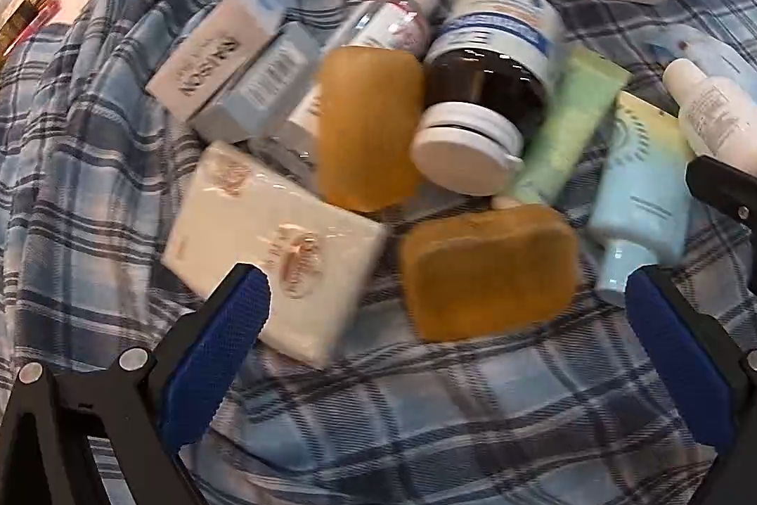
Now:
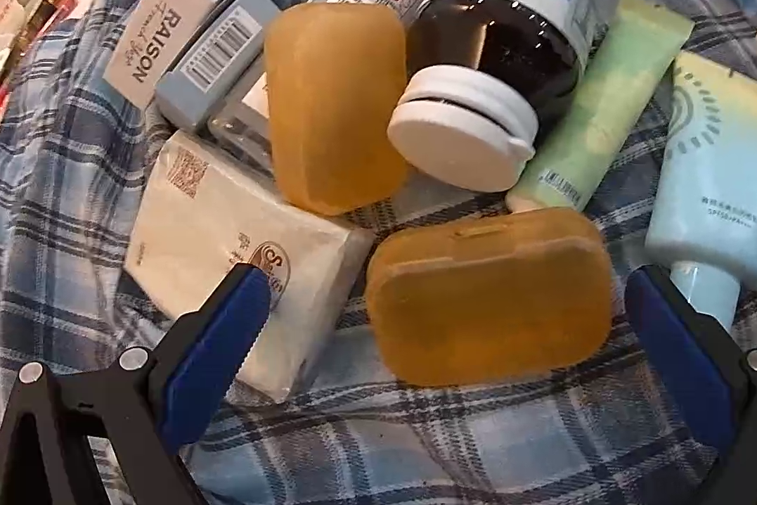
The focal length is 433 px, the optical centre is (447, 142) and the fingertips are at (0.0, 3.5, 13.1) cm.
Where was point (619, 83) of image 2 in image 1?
[574, 117]
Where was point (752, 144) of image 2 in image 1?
[671, 161]
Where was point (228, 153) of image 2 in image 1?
[263, 162]
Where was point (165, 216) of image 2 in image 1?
[209, 215]
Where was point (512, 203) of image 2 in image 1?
[499, 203]
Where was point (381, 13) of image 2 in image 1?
[407, 59]
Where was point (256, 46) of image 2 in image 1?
[301, 74]
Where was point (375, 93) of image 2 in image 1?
[401, 120]
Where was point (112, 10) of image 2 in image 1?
[118, 21]
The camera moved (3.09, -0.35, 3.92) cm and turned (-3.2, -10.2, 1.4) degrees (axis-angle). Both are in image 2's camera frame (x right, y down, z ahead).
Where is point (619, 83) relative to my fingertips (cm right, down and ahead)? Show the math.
Same point in image 1: (574, 117)
Lens distortion: too large to triangulate
Depth ≈ 13.4 cm
Right of the camera ≈ 5.7 cm
Down from the camera ≈ -2.0 cm
From the fingertips = (right, down, depth) - fingertips = (5.7, -2.0, 13.4) - (0.0, 3.5, 13.1) = (5.7, -5.5, 0.3) cm
Is that point where the fingertips would close? no
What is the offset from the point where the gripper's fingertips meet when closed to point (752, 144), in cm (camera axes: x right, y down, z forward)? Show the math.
Same point in image 1: (671, 161)
Lens distortion: too large to triangulate
Depth ≈ 12.0 cm
Right of the camera ≈ 10.3 cm
Down from the camera ≈ 0.1 cm
From the fingertips = (right, down, depth) - fingertips = (10.3, 0.1, 12.0) - (0.0, 3.5, 13.1) = (10.3, -3.4, -1.1) cm
Is that point where the fingertips would close? no
